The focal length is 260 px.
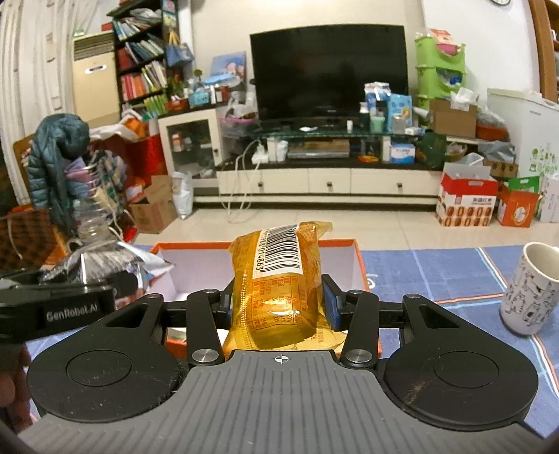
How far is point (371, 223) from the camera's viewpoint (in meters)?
1.368

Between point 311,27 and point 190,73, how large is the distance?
3.482 feet

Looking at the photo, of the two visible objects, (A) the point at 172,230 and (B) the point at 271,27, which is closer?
(A) the point at 172,230

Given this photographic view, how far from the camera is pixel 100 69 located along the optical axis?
5.210 feet

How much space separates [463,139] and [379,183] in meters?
0.621

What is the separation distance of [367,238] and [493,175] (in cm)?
89.2

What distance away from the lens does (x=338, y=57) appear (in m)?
1.387

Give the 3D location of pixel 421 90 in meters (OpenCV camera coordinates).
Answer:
(0.939, -0.894, 1.470)

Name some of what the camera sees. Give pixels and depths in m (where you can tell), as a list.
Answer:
- white patterned mug (529,290)
- silver bag (105,258): 0.176 m
- yellow snack packet (283,279): 0.108 m

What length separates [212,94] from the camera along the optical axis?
1492mm

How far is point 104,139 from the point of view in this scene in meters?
1.268

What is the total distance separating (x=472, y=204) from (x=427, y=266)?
1.081 meters

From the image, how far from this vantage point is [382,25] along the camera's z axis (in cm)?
119.5

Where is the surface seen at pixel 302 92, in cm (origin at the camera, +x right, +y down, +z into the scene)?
(10.7, -82.1, 155.2)

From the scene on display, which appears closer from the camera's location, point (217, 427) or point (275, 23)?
point (217, 427)

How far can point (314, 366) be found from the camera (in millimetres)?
54

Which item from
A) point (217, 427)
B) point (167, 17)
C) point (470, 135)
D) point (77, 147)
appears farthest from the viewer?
point (167, 17)

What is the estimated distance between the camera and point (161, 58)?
1.613 metres
